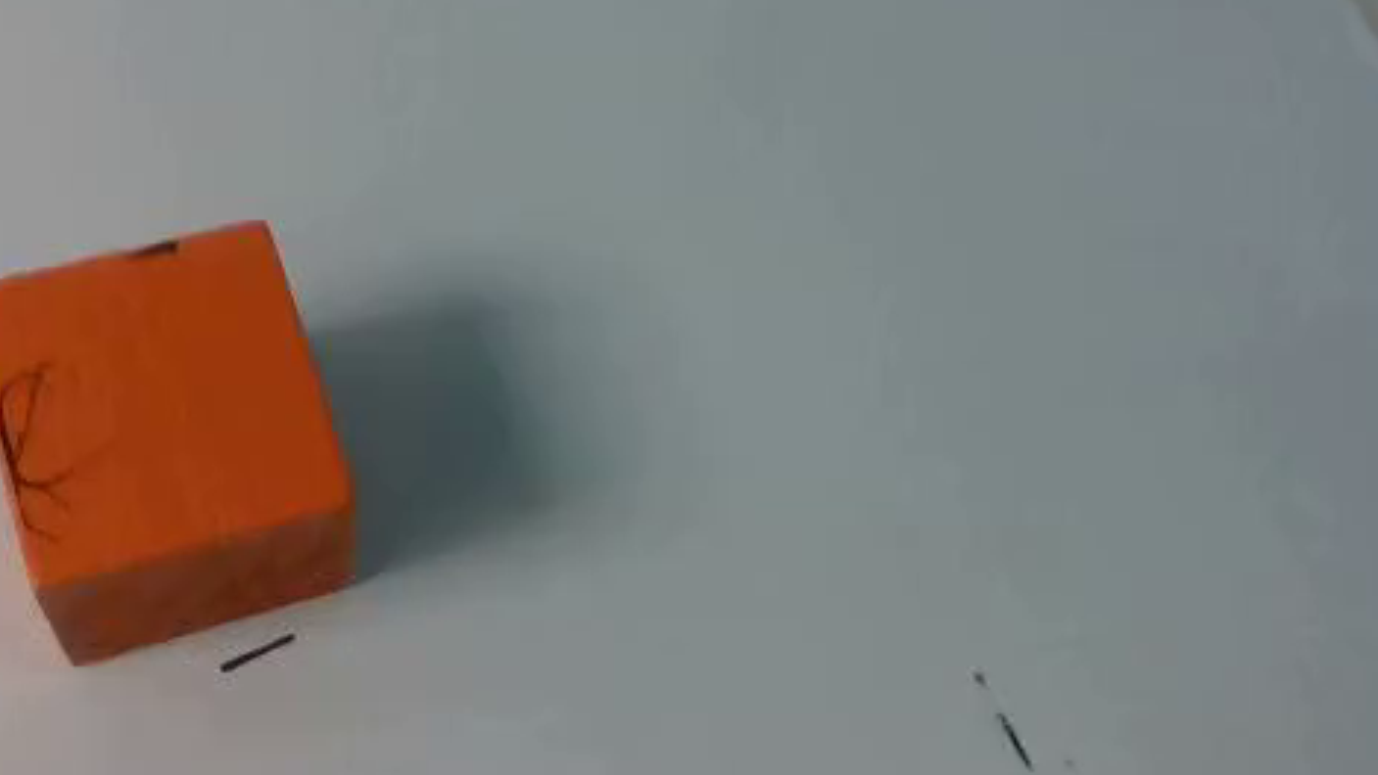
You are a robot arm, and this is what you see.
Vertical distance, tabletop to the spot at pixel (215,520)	5 cm.
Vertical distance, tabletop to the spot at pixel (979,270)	0 cm.
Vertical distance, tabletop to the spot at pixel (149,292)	5 cm.
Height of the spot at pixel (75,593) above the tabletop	5 cm.
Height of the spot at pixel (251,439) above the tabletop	5 cm.
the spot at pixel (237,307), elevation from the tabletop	5 cm.
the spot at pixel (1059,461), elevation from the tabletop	0 cm.
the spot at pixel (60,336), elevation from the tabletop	5 cm.
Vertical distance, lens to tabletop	31 cm.
